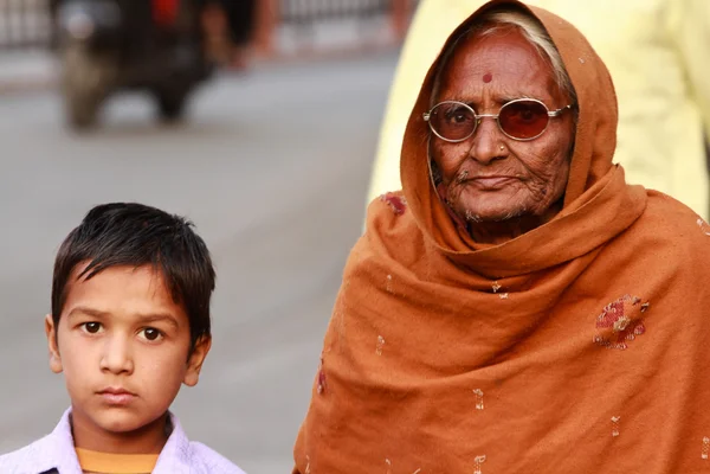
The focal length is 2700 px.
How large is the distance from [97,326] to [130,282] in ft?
0.36

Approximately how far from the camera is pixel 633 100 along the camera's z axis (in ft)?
22.7

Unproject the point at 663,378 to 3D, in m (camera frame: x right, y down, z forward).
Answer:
(0.61, 0.28, 5.32)

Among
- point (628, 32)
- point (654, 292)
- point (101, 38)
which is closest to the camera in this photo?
point (654, 292)

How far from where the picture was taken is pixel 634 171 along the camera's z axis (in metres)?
6.80

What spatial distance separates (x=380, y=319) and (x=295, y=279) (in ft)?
30.9

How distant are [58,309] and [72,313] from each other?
13 centimetres

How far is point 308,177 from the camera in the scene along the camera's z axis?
19.8 m

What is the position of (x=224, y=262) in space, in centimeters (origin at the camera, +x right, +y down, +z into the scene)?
(-77, 15, 1586)

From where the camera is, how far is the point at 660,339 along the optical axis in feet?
17.5

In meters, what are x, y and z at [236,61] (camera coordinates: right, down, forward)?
(-1.14, -1.69, 25.89)

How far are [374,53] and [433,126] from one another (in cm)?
3292

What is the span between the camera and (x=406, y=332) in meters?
5.76

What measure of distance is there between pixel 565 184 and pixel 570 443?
2.12 feet

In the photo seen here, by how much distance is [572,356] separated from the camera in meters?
5.40

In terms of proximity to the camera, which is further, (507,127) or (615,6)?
(615,6)

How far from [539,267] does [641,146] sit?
144 cm

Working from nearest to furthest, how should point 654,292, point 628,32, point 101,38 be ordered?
1. point 654,292
2. point 628,32
3. point 101,38

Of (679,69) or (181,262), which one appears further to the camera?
(679,69)

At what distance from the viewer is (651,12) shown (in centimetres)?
695

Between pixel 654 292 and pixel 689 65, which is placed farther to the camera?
pixel 689 65

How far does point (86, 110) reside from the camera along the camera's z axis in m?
23.4

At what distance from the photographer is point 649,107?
6.92 m
